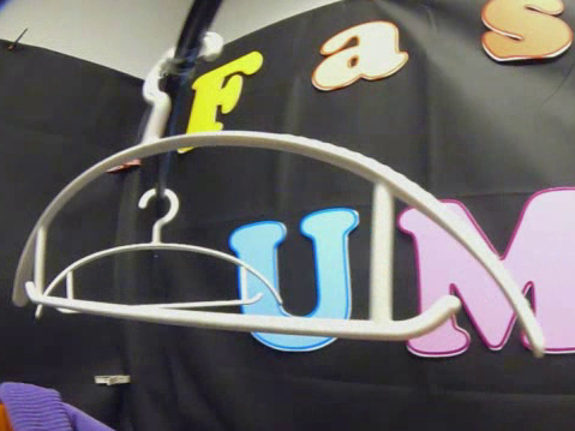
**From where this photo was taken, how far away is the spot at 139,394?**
38.0 in

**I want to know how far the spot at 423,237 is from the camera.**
23.8 in

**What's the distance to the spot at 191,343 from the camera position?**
36.1 in

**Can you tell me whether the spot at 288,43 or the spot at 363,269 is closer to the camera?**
the spot at 363,269

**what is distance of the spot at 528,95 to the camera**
22.1 in

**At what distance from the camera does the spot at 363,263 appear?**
25.8 in

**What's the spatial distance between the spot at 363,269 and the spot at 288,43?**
28.9 in

